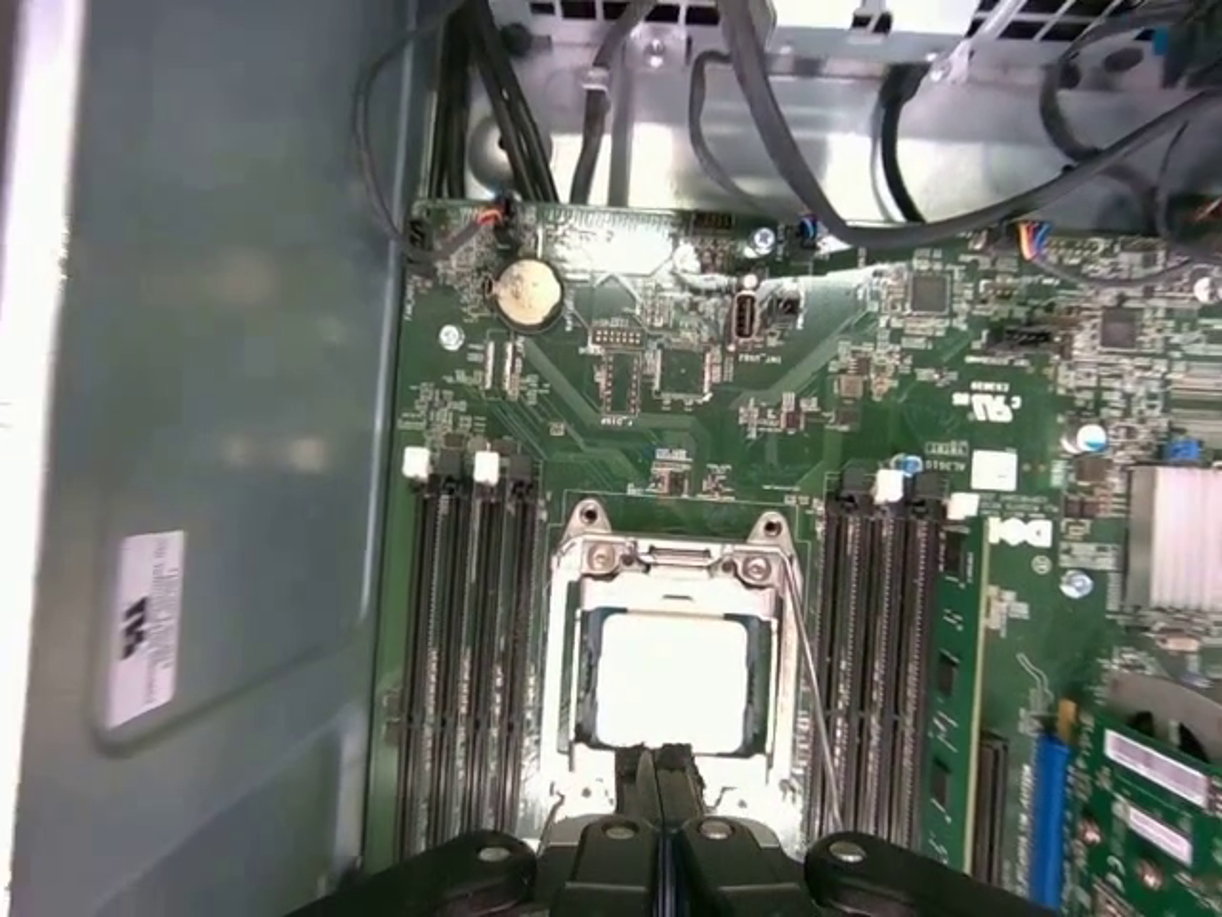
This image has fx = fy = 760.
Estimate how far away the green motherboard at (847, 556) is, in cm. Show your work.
Actual span ≈ 22.5 cm
Opposite edges: (385, 533), (1125, 570)
Span in pixels = √((1125 - 385)² + (570 - 533)²) = 741 px
Depth = focal length · actual span / span in pixels = 760 · 22.5 / 741 = 23.1 cm
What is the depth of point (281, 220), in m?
0.16
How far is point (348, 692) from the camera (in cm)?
22.0
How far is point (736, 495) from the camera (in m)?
0.23
